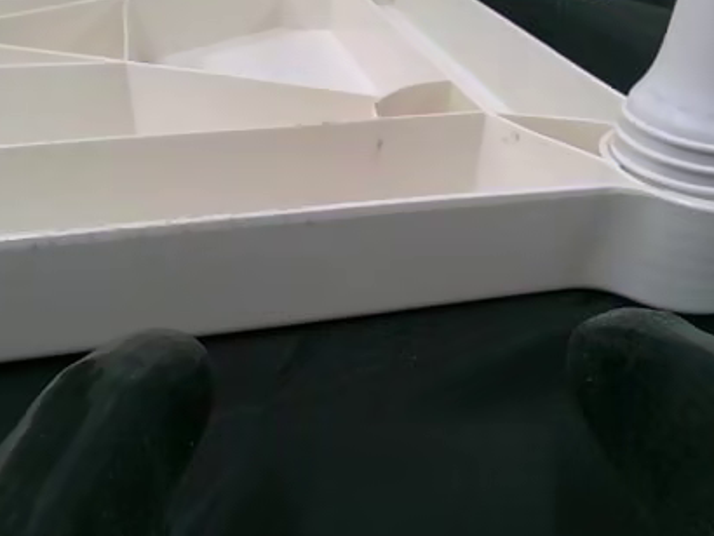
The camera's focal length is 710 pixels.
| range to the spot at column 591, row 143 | 20.1 centimeters |
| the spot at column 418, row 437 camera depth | 14.3 centimeters |
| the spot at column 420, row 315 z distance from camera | 17.6 centimeters |
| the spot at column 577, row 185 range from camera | 16.3 centimeters |
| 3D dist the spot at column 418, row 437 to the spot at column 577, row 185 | 6.8 centimeters |
